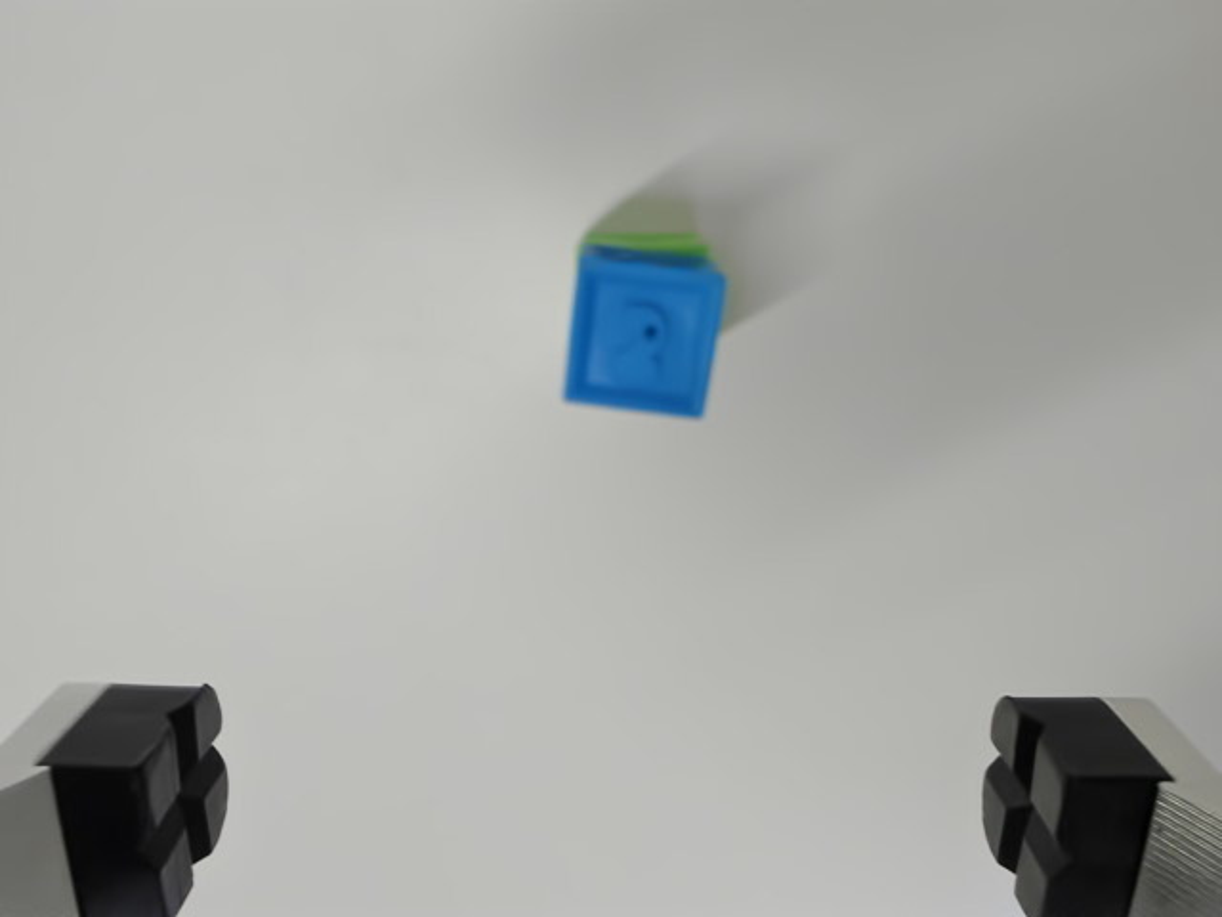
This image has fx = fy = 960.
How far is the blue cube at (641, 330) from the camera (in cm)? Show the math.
Actual size ≈ 5.2 cm
Opposite edges: (574, 322), (716, 339)
Apparent size = √((716 - 574)² + (339 - 322)²) = 143 px
Distance from the camera = focal length × actual size / apparent size = 960 × 5.2 / 143 = 34.9 cm
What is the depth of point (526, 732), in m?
0.522
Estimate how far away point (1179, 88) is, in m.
0.419
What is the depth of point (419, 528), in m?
0.486
